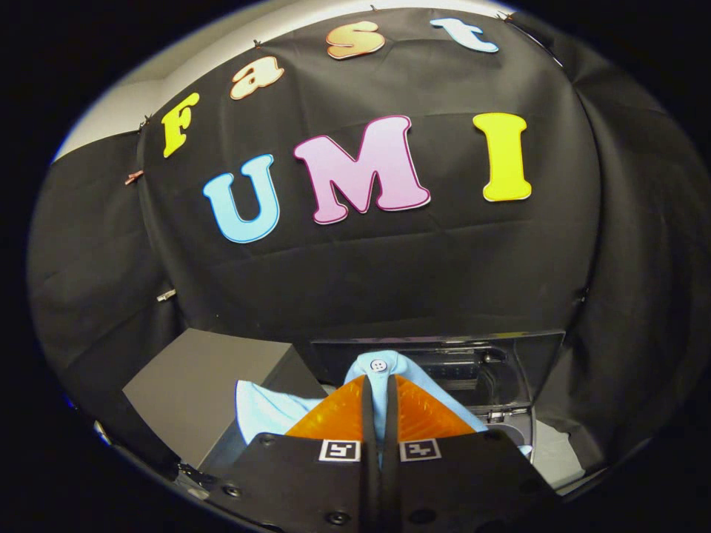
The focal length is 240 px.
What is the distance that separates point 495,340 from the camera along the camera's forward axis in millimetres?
267

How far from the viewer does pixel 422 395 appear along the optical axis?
10.6cm

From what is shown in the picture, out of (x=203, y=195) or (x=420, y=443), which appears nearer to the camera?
(x=420, y=443)

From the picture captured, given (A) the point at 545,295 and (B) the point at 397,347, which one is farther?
(A) the point at 545,295

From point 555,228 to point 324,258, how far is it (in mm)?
772

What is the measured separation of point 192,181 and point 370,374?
1025 millimetres

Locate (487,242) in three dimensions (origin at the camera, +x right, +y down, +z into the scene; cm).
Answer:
(39.2, -8.5, 63.3)

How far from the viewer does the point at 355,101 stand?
20.53 inches

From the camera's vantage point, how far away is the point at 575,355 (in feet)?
1.96

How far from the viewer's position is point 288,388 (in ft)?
1.09

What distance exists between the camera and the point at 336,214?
70.7cm

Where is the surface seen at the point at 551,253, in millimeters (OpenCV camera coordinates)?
(634, -53, 583)

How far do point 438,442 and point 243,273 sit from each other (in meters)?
0.96

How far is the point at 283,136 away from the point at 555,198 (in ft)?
2.87

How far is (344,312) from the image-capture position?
2.878ft

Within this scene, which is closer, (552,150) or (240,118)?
(552,150)

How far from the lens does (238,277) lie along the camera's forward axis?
90.1cm

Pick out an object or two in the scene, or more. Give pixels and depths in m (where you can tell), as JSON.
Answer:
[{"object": "grey box", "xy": [205, 386], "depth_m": 0.289}, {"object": "washing machine", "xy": [494, 414], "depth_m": 0.294}, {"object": "light blue garment", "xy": [266, 411]}]
